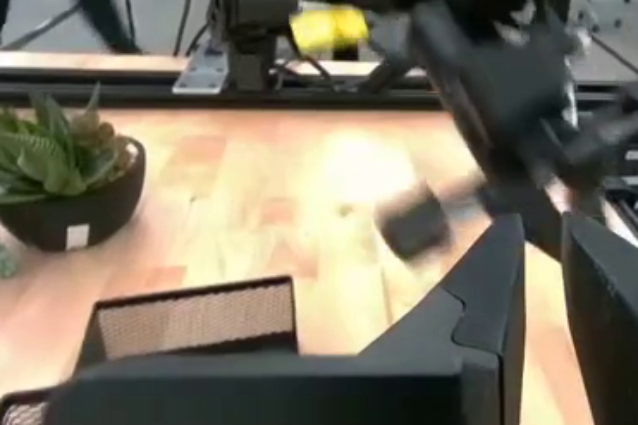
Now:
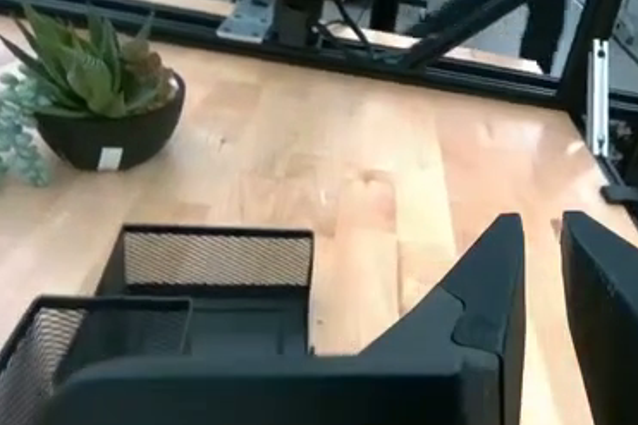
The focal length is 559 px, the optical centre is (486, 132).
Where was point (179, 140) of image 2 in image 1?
[147, 205]
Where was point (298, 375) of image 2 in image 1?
on the gripper
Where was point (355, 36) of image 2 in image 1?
[314, 71]
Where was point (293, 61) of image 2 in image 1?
[254, 105]
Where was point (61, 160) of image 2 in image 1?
[26, 247]
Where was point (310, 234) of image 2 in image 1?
[289, 279]
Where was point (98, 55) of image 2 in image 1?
[48, 135]
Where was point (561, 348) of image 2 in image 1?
[561, 349]
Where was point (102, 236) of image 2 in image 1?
[78, 317]
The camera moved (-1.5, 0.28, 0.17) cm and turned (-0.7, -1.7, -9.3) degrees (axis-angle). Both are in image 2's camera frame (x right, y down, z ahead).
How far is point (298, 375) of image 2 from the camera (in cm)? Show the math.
Same point in image 1: it moves with the camera, so can't triangulate
Depth by eye ~ 3.5 cm
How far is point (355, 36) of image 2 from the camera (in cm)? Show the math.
Same point in image 1: (314, 71)
Lens distortion: small
Corrected for the turn = (314, 71) rotated by (0.7, 1.7, 9.3) degrees = (344, 39)
Shift in x = 344 - 355 = -11 px
Pixels from centre = 344 - 486 = -142 px
Depth = (focal length * move right - pixels from centre * move ahead) / shift = (559 * (-1.5) - (-142) * 0.17) / (-11) = (-838.5 - (-24.14)) / (-11) = -814.36 / (-11) = 74.0 cm
